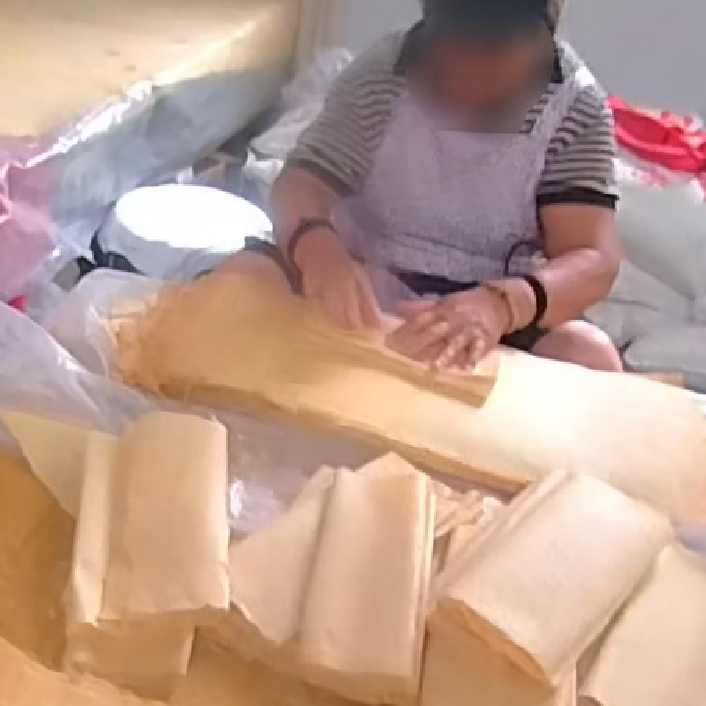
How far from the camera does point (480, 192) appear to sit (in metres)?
1.487

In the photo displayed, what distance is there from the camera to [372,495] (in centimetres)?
95.7

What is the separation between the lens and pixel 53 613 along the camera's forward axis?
0.815 metres

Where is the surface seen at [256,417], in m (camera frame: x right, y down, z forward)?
(-0.116, 0.077, 1.085)

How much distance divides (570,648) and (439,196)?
839 mm

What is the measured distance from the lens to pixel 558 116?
1.440m

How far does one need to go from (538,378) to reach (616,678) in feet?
1.504

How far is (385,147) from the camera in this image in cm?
146.6

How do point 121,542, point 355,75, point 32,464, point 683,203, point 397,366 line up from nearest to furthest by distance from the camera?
point 121,542 < point 32,464 < point 397,366 < point 355,75 < point 683,203

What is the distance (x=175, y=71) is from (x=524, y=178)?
2.727 feet

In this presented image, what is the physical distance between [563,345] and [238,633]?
0.822m

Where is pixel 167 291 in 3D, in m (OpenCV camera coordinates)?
(-0.272, -0.091, 1.321)

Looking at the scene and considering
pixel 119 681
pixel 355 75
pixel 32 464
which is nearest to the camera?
pixel 119 681

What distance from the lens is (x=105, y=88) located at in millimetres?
1744

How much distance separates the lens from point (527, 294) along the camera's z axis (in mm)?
1306

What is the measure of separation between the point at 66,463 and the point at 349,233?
2.300 ft

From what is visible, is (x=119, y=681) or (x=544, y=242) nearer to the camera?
(x=119, y=681)

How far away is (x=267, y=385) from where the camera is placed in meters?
1.136

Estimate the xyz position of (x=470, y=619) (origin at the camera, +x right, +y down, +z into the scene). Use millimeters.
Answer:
(103, 239, 843)

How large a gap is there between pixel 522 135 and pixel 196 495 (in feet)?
2.683

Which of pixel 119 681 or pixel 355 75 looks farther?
pixel 355 75

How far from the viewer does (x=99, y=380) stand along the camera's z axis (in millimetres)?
1069
